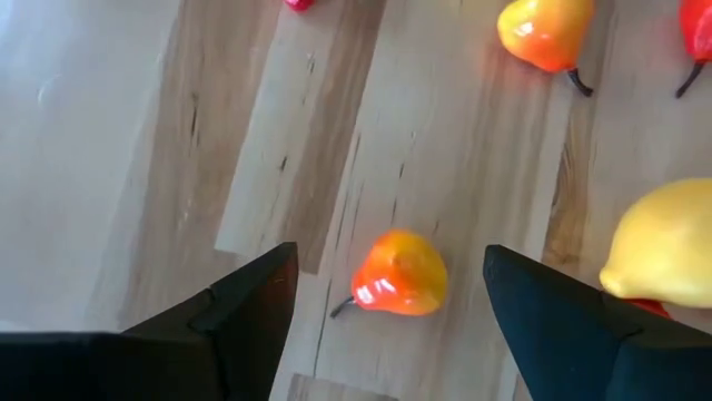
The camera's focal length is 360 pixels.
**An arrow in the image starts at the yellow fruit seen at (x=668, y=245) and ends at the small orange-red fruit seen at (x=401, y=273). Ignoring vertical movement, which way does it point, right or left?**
left

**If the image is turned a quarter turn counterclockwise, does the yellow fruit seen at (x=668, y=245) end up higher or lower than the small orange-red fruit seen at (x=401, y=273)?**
higher

